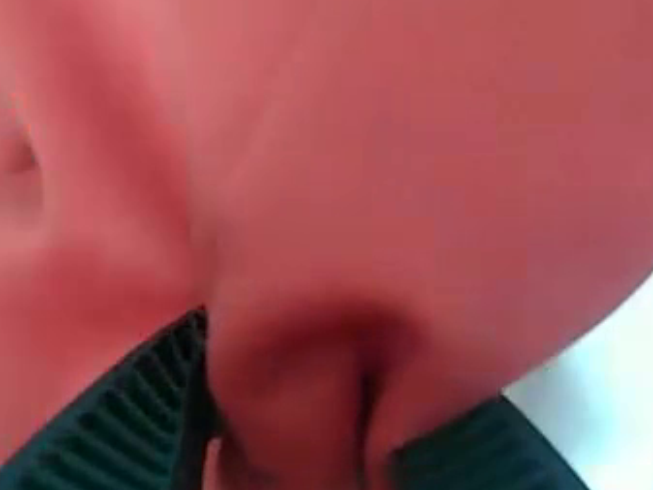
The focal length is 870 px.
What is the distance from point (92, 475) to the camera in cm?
9.4

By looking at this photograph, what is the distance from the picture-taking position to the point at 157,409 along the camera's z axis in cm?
10.7

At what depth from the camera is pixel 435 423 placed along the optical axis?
0.361 ft

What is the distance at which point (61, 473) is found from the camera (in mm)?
95

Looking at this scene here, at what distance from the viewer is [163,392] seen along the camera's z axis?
11.1 centimetres

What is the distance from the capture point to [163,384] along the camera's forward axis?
11.2 cm

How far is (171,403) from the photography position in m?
0.110

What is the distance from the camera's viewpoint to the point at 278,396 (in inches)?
4.68

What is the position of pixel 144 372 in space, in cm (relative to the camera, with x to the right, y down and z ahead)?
(-2.3, 1.6, 11.4)
